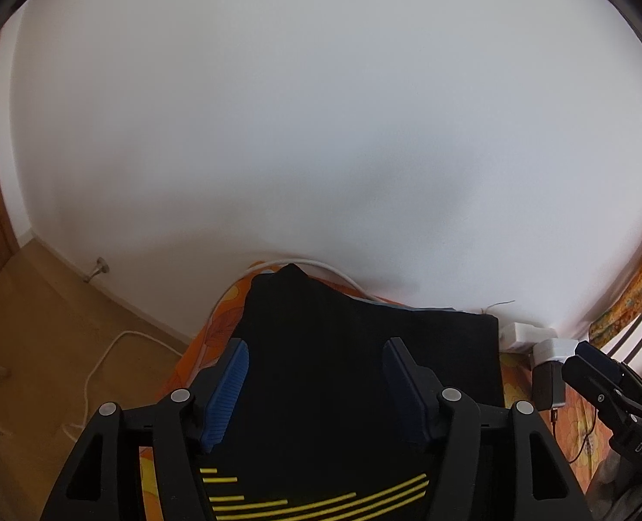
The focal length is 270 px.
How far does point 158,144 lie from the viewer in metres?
0.311

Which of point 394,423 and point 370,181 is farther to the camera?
point 370,181

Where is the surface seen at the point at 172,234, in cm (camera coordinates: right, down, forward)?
(-25.7, -4.8, 41.0)

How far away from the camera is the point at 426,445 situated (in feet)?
0.198

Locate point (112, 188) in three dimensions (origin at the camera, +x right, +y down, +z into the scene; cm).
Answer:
(-40.4, -14.6, 38.7)

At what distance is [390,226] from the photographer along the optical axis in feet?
1.008

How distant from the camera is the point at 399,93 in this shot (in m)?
0.217

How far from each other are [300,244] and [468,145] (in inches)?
9.52

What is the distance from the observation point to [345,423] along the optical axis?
0.177 meters

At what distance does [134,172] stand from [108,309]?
0.502 metres

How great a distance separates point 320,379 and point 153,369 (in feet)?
1.670

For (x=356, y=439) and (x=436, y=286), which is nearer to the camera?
(x=356, y=439)

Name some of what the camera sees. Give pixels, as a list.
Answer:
- wooden floor (40, 332)
- black charger (547, 388)

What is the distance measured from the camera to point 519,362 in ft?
0.964

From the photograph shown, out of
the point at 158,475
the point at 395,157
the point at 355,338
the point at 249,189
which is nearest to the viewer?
the point at 158,475

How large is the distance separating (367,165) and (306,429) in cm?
25.8

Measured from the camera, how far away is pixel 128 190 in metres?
0.378

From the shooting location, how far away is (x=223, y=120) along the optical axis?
0.904ft
